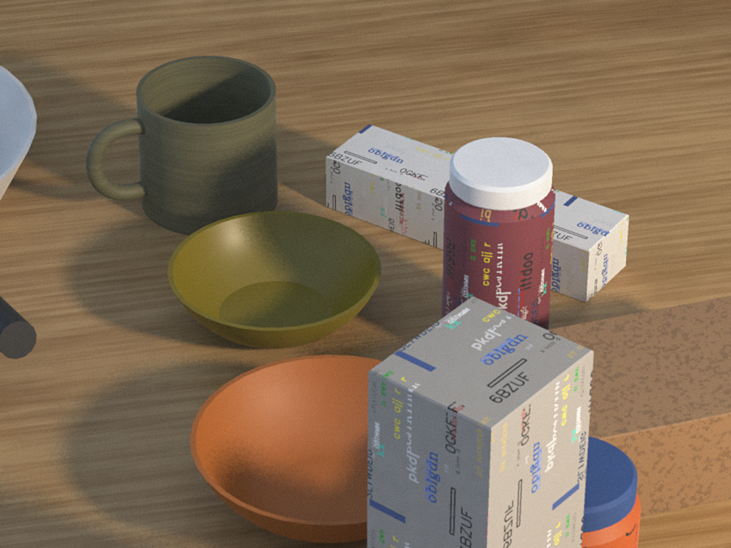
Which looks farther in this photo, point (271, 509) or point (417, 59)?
point (417, 59)

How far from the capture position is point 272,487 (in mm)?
1467

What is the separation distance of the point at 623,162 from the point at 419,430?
0.59m

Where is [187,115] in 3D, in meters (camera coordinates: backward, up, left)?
(-1.719, 0.099, 0.111)

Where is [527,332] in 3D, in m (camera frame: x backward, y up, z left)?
(-1.216, -0.026, -0.072)

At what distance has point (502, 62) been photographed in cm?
185.4

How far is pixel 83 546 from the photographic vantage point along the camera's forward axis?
1433 mm

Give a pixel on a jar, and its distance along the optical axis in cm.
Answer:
[499, 228], 150.2 cm

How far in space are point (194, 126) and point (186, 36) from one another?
0.26 meters

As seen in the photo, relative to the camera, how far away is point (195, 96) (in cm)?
171.4

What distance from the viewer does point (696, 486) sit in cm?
145.4

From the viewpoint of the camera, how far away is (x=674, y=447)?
143.4 centimetres

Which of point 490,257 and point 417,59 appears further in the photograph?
point 417,59

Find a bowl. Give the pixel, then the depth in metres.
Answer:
(274,277), 1.630 metres

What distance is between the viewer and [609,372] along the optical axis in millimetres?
1463

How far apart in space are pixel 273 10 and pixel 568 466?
753 mm

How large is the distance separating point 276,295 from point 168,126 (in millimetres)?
122

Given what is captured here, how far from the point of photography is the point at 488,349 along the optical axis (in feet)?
3.95

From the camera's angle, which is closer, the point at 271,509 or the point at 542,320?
the point at 271,509
